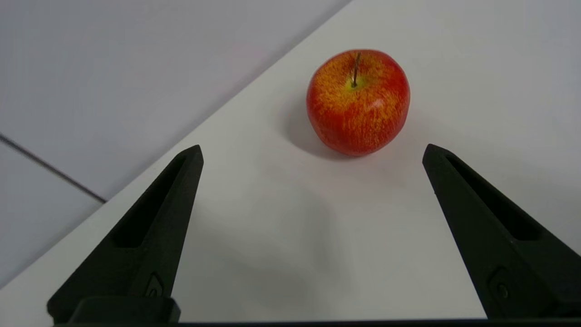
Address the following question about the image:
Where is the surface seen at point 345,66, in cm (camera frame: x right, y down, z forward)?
(3.8, -7.6, 22.1)

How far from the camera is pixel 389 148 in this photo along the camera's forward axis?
254 millimetres

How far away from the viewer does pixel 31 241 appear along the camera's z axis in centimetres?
25.5

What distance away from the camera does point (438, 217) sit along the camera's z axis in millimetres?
213

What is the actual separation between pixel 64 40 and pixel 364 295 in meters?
0.28

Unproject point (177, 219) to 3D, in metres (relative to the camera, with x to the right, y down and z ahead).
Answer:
(-0.037, 0.016, 0.092)

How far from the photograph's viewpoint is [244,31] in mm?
315

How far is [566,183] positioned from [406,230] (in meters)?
0.12

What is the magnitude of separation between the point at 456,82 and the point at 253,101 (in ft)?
0.68

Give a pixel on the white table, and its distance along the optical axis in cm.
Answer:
[281, 255], 22.0 cm

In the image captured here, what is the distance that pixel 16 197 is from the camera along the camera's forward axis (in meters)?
0.23

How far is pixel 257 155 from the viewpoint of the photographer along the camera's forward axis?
279mm

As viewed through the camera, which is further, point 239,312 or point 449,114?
point 449,114

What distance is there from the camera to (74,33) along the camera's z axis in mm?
209

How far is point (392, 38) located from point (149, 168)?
0.998 feet

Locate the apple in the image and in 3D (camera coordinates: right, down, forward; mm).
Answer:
[358, 101], at (44, -46, 203)

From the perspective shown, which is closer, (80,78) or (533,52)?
(80,78)

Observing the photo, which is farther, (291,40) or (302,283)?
(291,40)

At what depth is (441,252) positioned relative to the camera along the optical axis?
200mm
